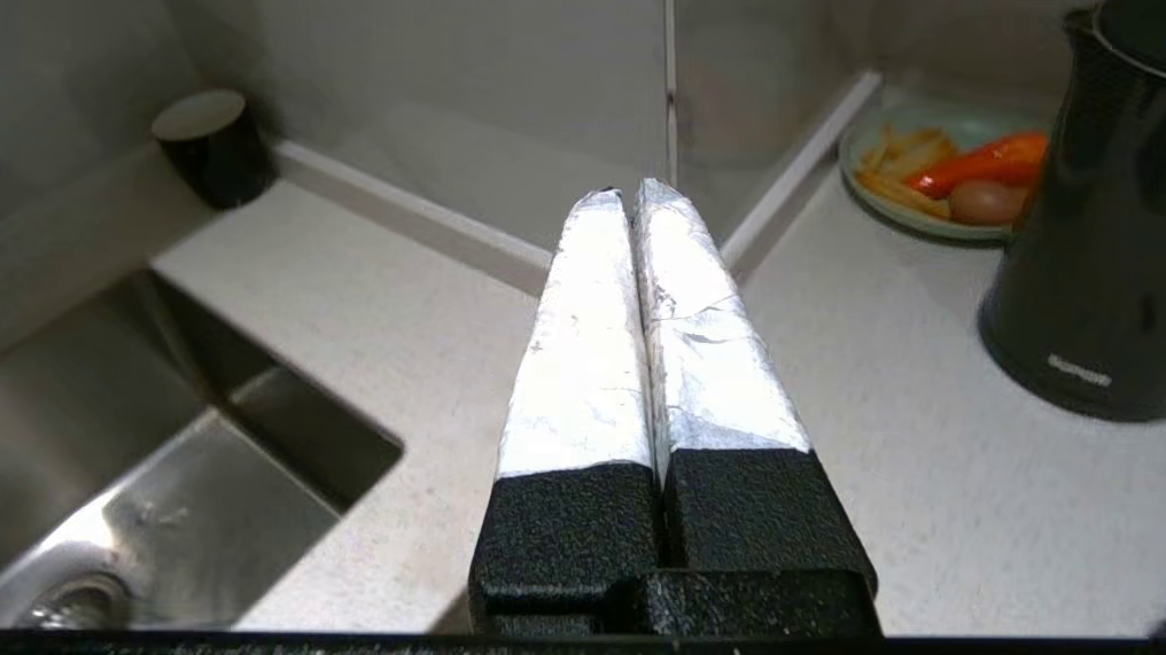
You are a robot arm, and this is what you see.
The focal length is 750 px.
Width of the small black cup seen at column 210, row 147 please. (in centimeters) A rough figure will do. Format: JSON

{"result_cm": 9}

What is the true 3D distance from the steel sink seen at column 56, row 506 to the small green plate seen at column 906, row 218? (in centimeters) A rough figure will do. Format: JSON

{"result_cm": 86}

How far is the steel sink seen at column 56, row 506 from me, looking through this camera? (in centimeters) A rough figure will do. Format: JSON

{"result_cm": 75}

